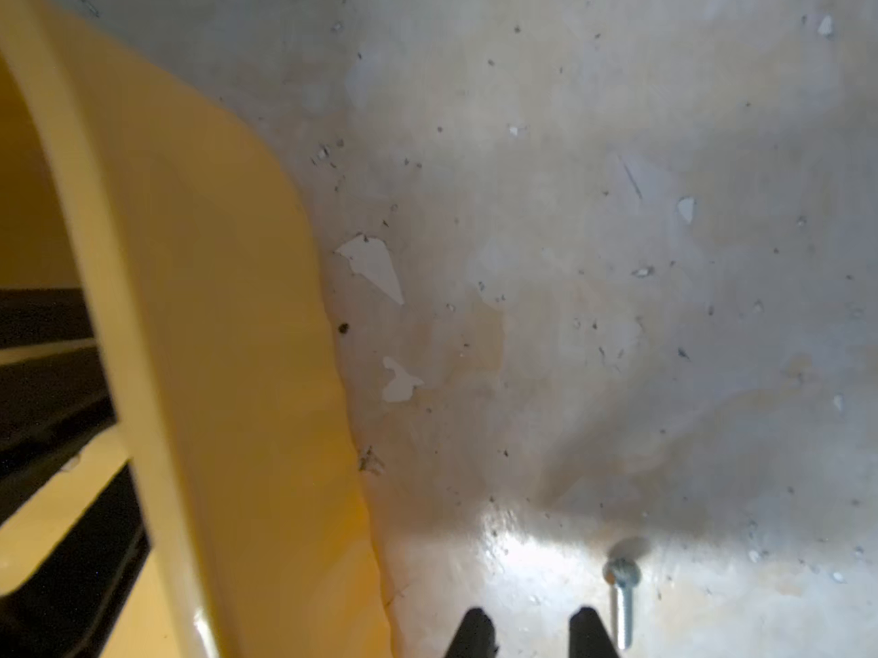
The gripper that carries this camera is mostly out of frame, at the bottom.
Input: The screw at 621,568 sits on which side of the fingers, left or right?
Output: right
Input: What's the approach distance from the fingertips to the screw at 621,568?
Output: about 2.4 centimetres
